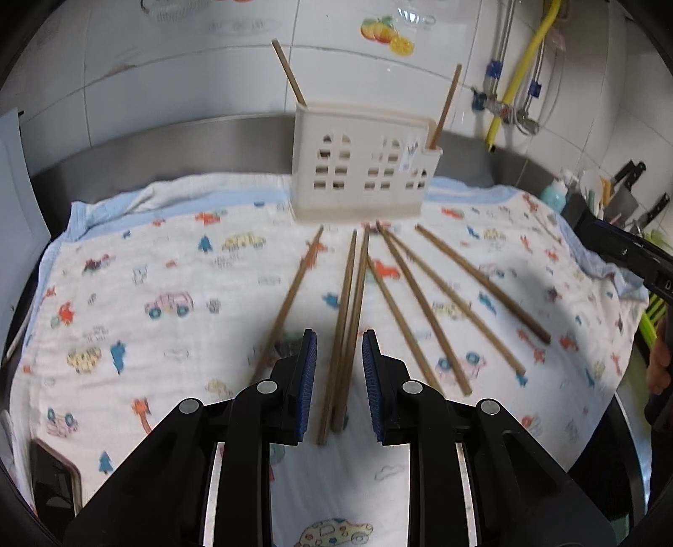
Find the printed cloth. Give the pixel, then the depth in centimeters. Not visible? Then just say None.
(x=168, y=269), 23.2 centimeters

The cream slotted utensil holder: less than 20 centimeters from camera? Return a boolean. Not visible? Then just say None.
False.

